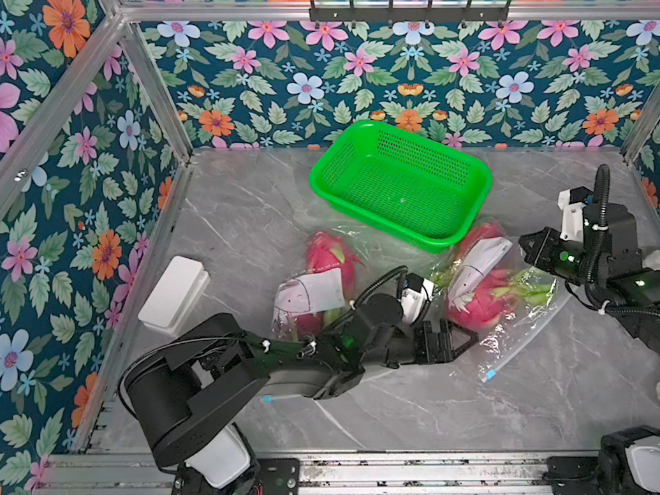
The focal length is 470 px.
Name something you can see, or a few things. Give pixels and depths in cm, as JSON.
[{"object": "black hook rail", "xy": [352, 14], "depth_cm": 93.5}, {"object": "green plastic basket", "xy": [409, 180], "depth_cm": 115.5}]
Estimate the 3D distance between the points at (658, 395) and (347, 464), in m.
0.546
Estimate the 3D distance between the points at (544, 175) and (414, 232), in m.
0.428
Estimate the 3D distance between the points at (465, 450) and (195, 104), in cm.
96.0
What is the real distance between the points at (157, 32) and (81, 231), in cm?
43.8
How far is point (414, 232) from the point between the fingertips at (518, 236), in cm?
21.8
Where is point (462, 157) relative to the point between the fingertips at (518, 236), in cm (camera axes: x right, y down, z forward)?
-5.4, -16.1, 26.6
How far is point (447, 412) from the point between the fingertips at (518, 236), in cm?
33.4
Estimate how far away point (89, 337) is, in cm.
89.0
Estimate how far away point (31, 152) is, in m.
0.700
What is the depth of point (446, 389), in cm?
85.1
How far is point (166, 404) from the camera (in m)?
0.447
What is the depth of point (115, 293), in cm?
97.2
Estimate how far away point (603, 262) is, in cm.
61.5
